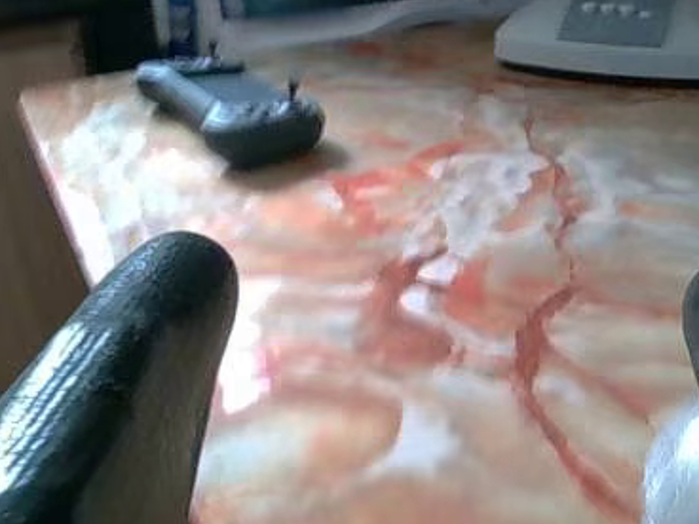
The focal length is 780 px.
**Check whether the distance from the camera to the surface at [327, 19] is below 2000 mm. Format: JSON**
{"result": true}

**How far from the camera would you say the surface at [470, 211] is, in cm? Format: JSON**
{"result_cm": 47.5}

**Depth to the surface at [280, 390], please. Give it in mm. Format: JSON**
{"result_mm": 335}

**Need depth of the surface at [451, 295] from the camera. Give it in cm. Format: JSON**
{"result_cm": 39.4}

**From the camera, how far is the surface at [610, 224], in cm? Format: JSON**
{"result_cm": 45.2}

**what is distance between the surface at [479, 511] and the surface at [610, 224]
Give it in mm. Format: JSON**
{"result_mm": 240}

